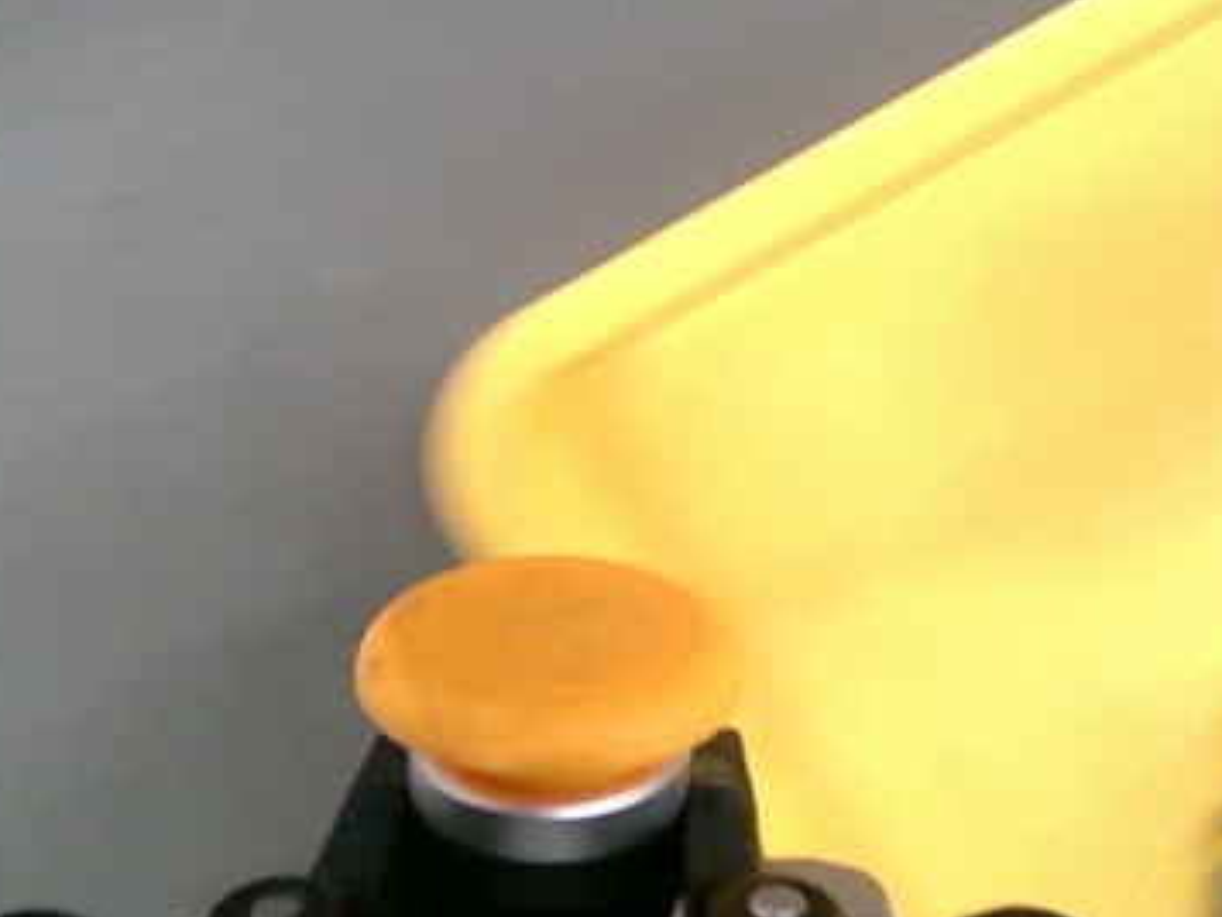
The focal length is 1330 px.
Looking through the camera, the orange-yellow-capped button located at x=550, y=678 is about 13.6 cm away.
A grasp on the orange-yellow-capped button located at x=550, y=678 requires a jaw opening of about 3.9 cm.
